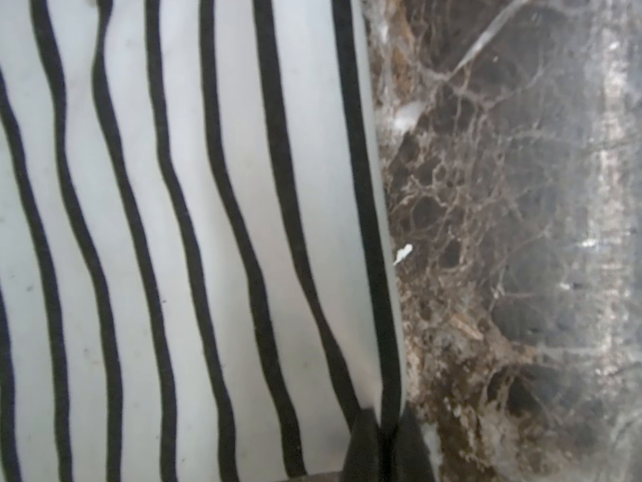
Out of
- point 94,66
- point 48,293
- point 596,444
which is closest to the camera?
point 596,444

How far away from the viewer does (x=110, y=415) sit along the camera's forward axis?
0.133m

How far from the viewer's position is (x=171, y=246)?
11.1cm

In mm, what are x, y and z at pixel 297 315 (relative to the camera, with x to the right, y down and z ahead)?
(-6, 19, 102)

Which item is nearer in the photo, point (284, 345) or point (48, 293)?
point (284, 345)

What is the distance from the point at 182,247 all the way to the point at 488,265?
0.084m

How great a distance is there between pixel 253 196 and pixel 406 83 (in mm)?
50

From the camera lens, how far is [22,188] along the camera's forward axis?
0.414 ft

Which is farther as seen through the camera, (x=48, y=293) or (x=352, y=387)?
(x=48, y=293)

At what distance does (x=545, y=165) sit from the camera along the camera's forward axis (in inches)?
3.10

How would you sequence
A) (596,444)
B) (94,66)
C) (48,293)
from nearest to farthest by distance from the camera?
1. (596,444)
2. (94,66)
3. (48,293)

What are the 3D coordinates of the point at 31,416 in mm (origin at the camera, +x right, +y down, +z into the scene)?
(-97, 56, 145)

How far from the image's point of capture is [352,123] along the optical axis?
0.093m

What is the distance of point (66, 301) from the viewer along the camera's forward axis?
0.422ft

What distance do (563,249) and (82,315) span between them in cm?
14.1

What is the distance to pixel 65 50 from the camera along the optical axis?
0.113 metres

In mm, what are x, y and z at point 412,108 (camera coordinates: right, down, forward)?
(24, -33, 90)

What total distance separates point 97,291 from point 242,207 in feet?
0.178

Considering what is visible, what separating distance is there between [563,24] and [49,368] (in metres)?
0.181

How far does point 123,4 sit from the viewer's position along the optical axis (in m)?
0.105

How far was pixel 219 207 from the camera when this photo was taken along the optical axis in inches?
4.12

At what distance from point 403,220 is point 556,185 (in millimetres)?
39

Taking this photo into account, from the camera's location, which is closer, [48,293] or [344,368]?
[344,368]
